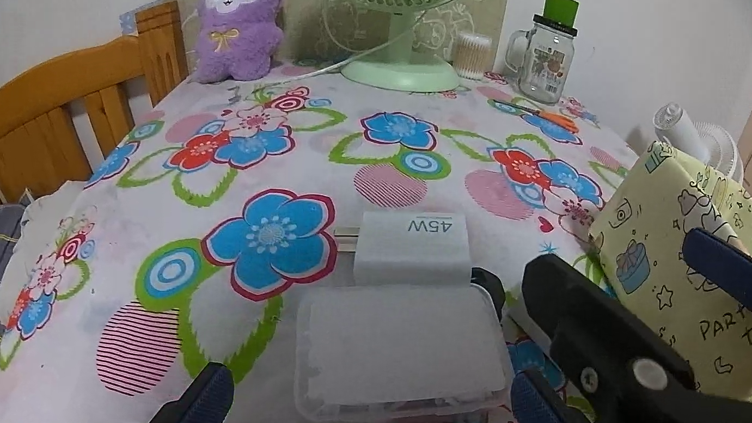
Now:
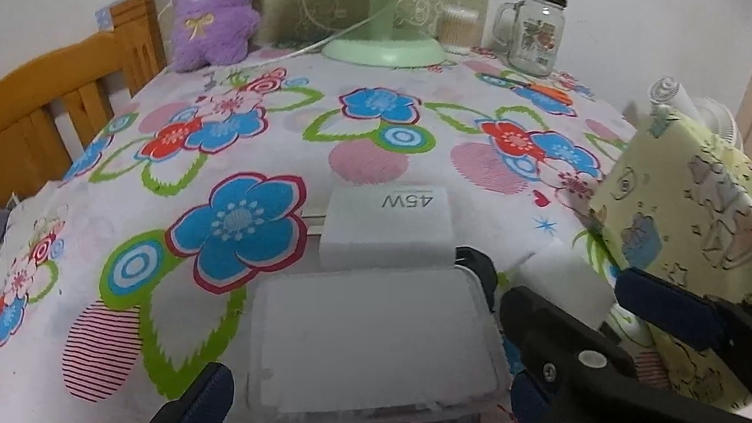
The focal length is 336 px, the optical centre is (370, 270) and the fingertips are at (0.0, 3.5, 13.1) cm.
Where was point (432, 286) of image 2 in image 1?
[452, 301]
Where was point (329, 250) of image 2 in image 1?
[363, 267]
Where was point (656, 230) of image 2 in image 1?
[647, 256]
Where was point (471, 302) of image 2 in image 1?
[484, 316]
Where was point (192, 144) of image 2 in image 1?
[221, 158]
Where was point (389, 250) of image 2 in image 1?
[415, 268]
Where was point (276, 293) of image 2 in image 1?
[318, 304]
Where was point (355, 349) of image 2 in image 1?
[388, 352]
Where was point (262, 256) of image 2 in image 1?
[296, 269]
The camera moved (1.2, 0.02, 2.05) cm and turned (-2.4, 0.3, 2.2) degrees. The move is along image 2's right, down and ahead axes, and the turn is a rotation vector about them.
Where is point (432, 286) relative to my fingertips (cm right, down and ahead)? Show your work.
Match in image 1: (452, 301)
Lens distortion: small
With the camera's turn undone = (452, 301) rotated by (2.4, -0.3, -2.2) degrees = (451, 284)
Disparity in x = 451 - 432 = 19 px
Pixels from centre = 451 - 370 = 81 px
Depth = (focal length * move right - pixels from centre * move ahead) / disparity = (336 * 1.2 - 81 * 2.05) / 19 = (403.2 - 166.05) / 19 = 237.15 / 19 = 12.5 cm
Right of the camera = (x - centre x) * depth / focal length = (432 - 370) * 12.5 / 336 = 2.3 cm
Down from the camera = (y - centre y) * depth / focal length = (286 - 270) * 12.5 / 336 = 0.6 cm
From the fingertips = (right, down, depth) - fingertips = (2.3, 0.6, 12.5) - (0.0, 3.5, 13.1) = (2.3, -2.9, -0.6) cm
Between the fingers? no
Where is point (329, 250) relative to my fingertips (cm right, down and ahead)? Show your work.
Match in image 1: (363, 267)
Lens distortion: small
With the camera's turn undone = (363, 267) rotated by (2.4, -0.3, -2.2) degrees = (361, 253)
Disparity in x = 361 - 329 = 32 px
Pixels from centre = 361 - 370 = -9 px
Depth = (focal length * move right - pixels from centre * move ahead) / disparity = (336 * 1.2 - (-9) * 2.05) / 32 = (403.2 - (-18.45)) / 32 = 421.65 / 32 = 13.2 cm
Right of the camera = (x - centre x) * depth / focal length = (329 - 370) * 13.2 / 336 = -1.6 cm
Down from the camera = (y - centre y) * depth / focal length = (250 - 270) * 13.2 / 336 = -0.8 cm
From the fingertips = (right, down, depth) - fingertips = (-1.6, -0.8, 13.2) - (0.0, 3.5, 13.1) = (-1.6, -4.3, 0.1) cm
Between the fingers? no
